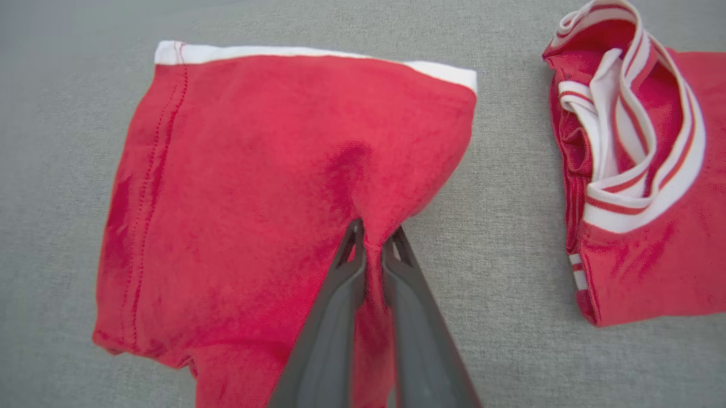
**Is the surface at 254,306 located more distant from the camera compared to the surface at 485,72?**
no

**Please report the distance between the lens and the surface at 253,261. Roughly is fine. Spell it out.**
thirteen centimetres

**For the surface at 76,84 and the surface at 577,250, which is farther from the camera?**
the surface at 76,84

